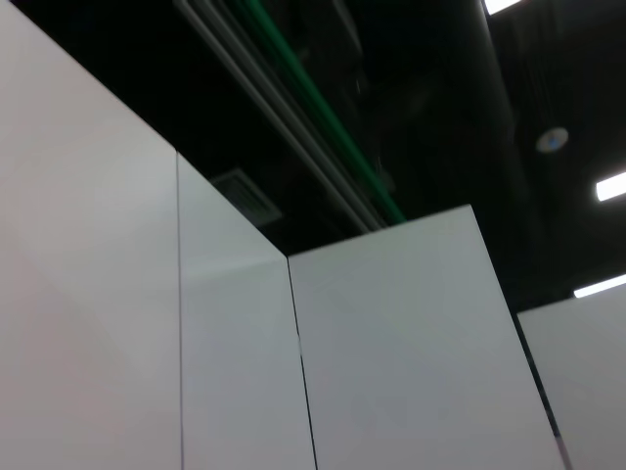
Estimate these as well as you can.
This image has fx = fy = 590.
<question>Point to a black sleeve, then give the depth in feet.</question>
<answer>Not visible.</answer>
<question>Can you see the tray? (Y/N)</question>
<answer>N.</answer>
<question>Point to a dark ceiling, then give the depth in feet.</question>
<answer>(x=411, y=97), 9 ft</answer>
